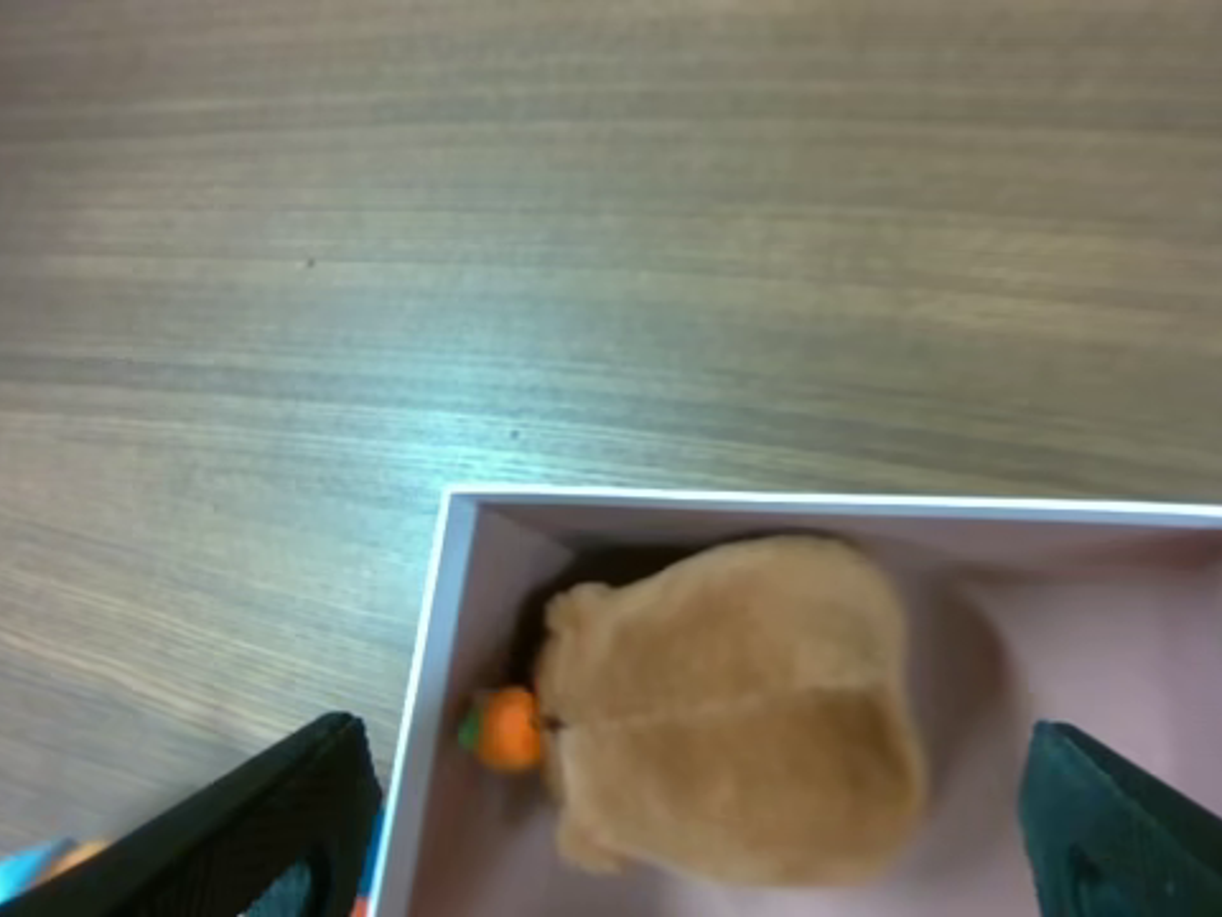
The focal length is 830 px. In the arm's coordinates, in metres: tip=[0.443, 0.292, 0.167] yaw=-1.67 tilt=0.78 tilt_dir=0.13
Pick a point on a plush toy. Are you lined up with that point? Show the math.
Plush toy: pixel (721, 737)
Where the gripper would land if lowered vertically: (796, 748)
Error right in the picture ≈ -0.017 m
Error up in the picture ≈ 0.002 m
Picture right, in the arm's axes = (cos(yaw), sin(yaw)) = (cos(-1.67), sin(-1.67)) = (-0.099, -0.995)
Picture up, in the arm's axes = (-sin(yaw), cos(yaw)) = (0.995, -0.099)
Move = error right * picture right + error up * picture up = -0.017 * (-0.099, -0.995) + 0.002 * (0.995, -0.099) = (0.004, 0.017) m
New position = tip + move = (0.443, 0.292) + (0.004, 0.017) = (0.447, 0.309) m
Distance to move = sqrt(0.004^2 + 0.017^2) = 0.017 m
Lined up (within 0.02 m)? 0.017 < 0.02, so yes
